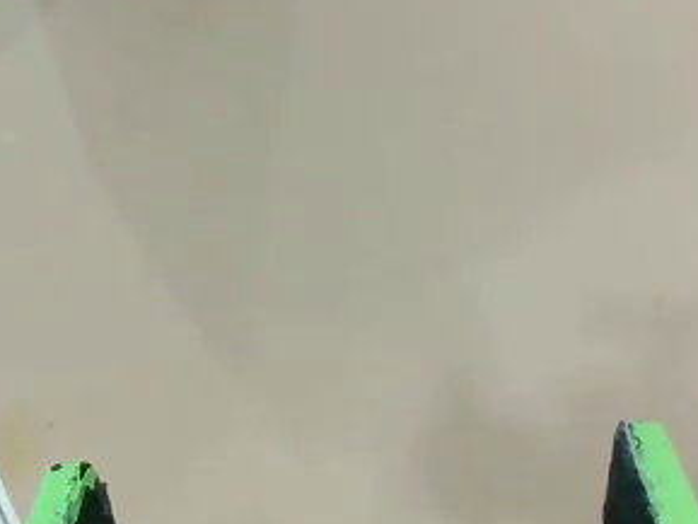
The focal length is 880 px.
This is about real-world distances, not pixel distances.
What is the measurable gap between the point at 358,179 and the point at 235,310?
0.079 metres

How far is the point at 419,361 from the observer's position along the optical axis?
0.355 metres

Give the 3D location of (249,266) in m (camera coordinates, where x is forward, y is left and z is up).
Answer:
(0.388, 0.044, -0.002)

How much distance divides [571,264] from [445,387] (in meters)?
0.070

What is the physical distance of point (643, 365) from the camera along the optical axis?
325 millimetres

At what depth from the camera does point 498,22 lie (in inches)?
14.71

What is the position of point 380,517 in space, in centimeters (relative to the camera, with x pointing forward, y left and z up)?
(34.6, -1.4, -10.3)

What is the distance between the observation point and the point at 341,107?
1.279ft

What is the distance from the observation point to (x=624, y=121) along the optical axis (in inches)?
13.67

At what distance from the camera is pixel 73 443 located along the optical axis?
15.68 inches

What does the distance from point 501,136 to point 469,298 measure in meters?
0.069

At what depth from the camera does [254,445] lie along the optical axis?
0.370 meters

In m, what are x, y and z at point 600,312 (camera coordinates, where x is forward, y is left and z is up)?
(0.336, -0.099, -0.019)

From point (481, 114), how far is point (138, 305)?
0.179 m

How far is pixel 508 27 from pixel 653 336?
14.5cm

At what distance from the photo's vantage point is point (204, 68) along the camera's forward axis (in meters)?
0.419

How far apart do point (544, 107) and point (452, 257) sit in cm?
7.4

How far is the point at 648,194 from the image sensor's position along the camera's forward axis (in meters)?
0.338
